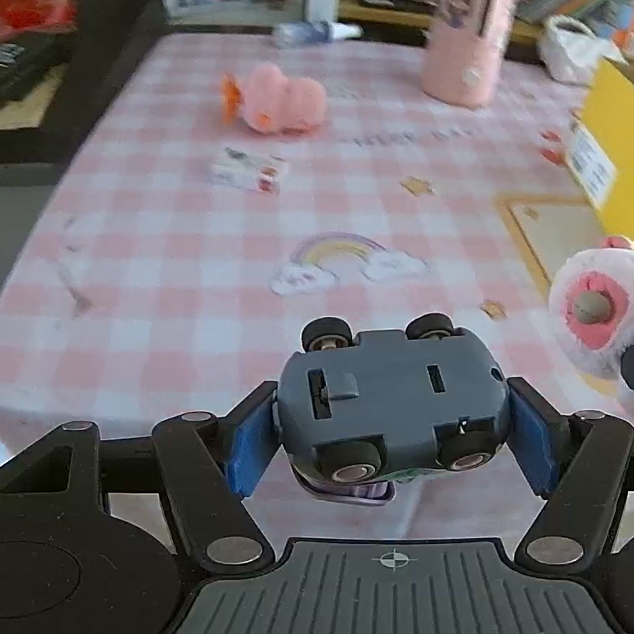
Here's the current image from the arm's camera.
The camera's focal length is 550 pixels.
Question: Is the x-value of the small pink plush located at (270, 102) larger than that of the grey toy car located at (372, 409) in the image?
Answer: no

Question: If the robot collected items in top-down order as shown in the photo, which of the grey toy car located at (372, 409) or the pink plush toy located at (616, 296) would be collected earlier?
Answer: the pink plush toy

Question: From the camera's view, is the claim 'the pink plush toy located at (616, 296) is not left of the small pink plush located at (270, 102)' mistaken?
Answer: no

Question: A hand sweeping in sideways from the left side of the frame would come level with which one first, the pink plush toy located at (616, 296) or the grey toy car located at (372, 409)?
Answer: the grey toy car

Question: Towing the small pink plush located at (270, 102) and the grey toy car located at (372, 409) away from the lens together, is the grey toy car located at (372, 409) the trailing one?
Answer: yes

